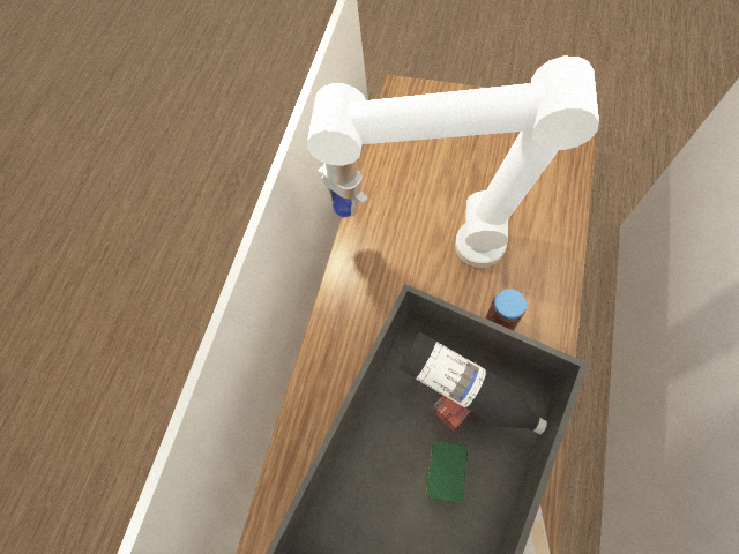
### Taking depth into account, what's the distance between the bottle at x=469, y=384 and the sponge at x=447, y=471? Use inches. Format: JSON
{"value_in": 8.2}

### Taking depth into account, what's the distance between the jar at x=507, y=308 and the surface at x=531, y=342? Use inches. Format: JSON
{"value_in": 3.8}

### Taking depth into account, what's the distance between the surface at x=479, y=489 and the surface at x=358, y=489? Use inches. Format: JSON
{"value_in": 10.2}

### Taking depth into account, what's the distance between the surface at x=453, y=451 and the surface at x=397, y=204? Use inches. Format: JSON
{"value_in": 25.7}

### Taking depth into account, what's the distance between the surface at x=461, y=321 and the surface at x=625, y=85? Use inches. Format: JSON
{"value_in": 72.8}

